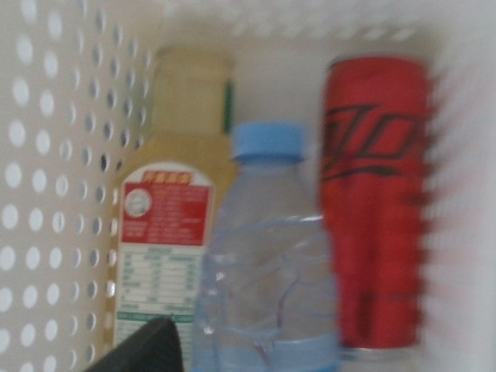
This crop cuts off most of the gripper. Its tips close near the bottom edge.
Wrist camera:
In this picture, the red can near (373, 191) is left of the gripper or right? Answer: Right
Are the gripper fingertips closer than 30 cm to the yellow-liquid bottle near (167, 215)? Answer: Yes
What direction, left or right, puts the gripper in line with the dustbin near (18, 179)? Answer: Left
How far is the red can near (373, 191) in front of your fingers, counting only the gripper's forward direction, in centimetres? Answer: 14.0 cm
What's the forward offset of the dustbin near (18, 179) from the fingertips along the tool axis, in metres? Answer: 0.093 m
